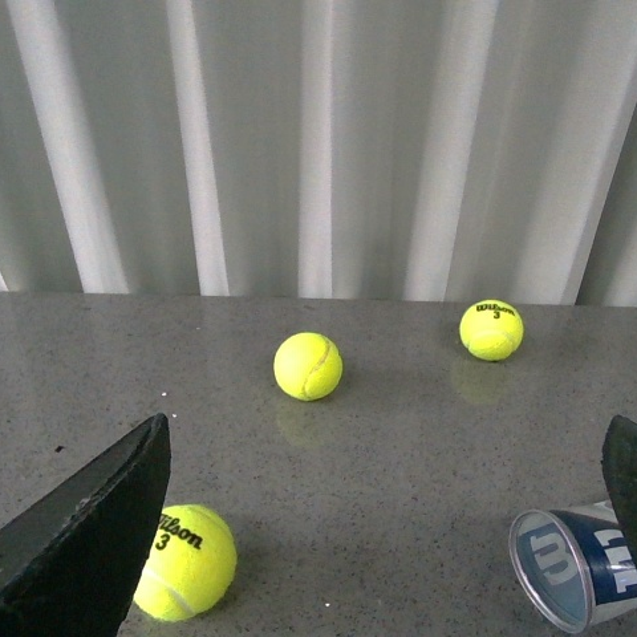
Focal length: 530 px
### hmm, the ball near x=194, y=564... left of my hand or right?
I'm going with left.

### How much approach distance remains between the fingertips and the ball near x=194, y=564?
Something like 4.8 in.

